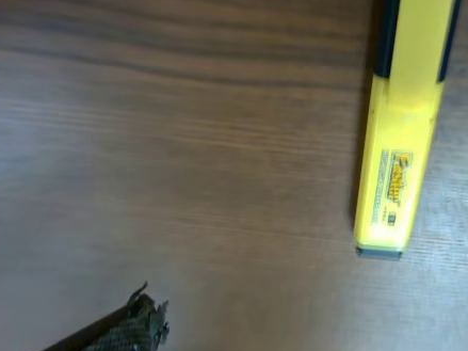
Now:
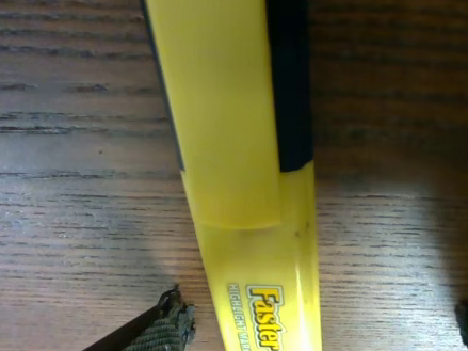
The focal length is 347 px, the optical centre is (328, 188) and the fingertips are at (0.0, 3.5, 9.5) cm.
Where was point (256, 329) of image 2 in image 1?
[388, 185]
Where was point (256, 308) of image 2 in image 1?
[393, 170]
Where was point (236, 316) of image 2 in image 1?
[379, 174]
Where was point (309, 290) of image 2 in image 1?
[425, 160]
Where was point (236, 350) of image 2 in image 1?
[371, 200]
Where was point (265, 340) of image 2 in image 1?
[391, 194]
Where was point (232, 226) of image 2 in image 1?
[400, 111]
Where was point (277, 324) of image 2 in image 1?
[402, 182]
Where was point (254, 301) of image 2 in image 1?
[394, 164]
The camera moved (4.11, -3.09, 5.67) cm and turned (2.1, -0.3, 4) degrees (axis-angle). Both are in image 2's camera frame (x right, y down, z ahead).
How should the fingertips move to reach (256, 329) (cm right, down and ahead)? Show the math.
In image 1: (388, 185)
Lens distortion: small
Without the rotation = (388, 185) rotated by (-2.1, 0.3, -4) degrees = (390, 193)
Parallax in y = 193 − 329 = -136 px
Pixels from centre = 193 − 188 = 5 px
Depth = (focal length × move down − pixels from centre × move ahead) ÷ parallax = (347 × (-3.09) − 5 × 5.67) ÷ (-136) = (-1072.23 − 28.35) ÷ (-136) = -1100.58 ÷ (-136) = 8.1 cm
Right of the camera = (x − centre x) × depth ÷ focal length = (256 − 328) × 8.1 ÷ 347 = -1.7 cm
Down from the camera = (y − centre y) × depth ÷ focal length = (329 − 188) × 8.1 ÷ 347 = 3.3 cm
From the fingertips = (right, down, depth) − fingertips = (-1.7, 3.3, 8.1) − (0.0, 3.5, 9.5) = (-1.7, -0.2, -1.4) cm
Between the fingers? yes
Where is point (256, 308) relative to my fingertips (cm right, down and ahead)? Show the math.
In image 1: (393, 170)
Lens distortion: small
Without the rotation = (393, 170) rotated by (-2.1, 0.3, -4) degrees = (394, 178)
Parallax in x = 394 − 256 = 138 px
Pixels from centre = 394 − 328 = 66 px
Depth = (focal length × move right − pixels from centre × move ahead) ÷ parallax = (347 × 4.11 − 66 × 5.67) ÷ 138 = (1426.17 − 374.22) ÷ 138 = 1051.95 ÷ 138 = 7.6 cm
Right of the camera = (x − centre x) × depth ÷ focal length = (256 − 328) × 7.6 ÷ 347 = -1.6 cm
Down from the camera = (y − centre y) × depth ÷ focal length = (308 − 188) × 7.6 ÷ 347 = 2.6 cm
From the fingertips = (right, down, depth) − fingertips = (-1.6, 2.6, 7.6) − (0.0, 3.5, 9.5) = (-1.6, -0.9, -1.9) cm
Between the fingers? maybe
